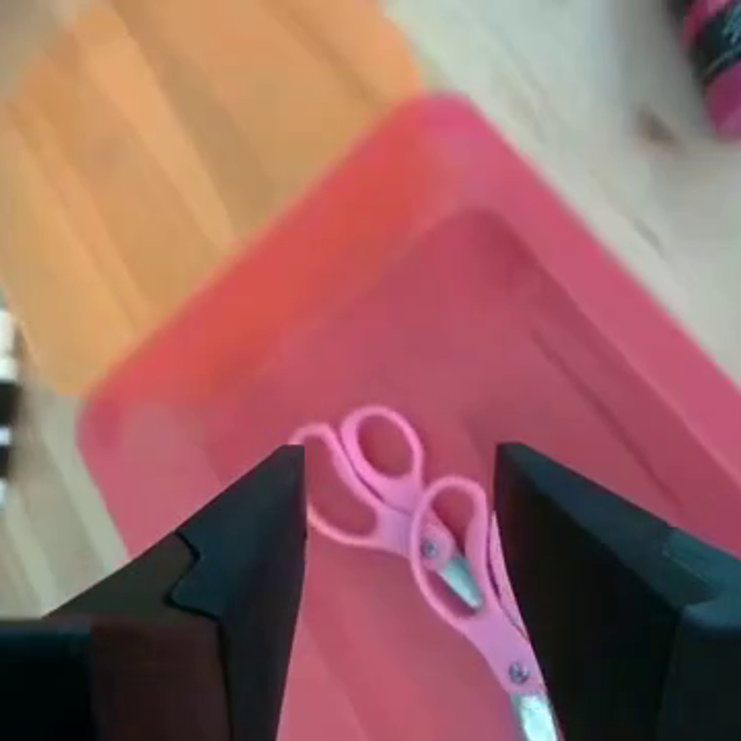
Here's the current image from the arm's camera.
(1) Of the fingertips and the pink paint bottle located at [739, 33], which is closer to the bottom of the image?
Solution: the fingertips
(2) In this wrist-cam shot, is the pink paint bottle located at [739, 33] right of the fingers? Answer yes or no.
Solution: yes
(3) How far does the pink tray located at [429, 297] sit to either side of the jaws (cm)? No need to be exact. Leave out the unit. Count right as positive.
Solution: 2
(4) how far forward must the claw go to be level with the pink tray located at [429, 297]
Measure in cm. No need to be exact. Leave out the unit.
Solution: 17
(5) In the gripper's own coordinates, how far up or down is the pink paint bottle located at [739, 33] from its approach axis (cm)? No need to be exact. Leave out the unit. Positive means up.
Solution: 8
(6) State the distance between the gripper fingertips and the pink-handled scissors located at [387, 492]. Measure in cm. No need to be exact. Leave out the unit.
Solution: 15
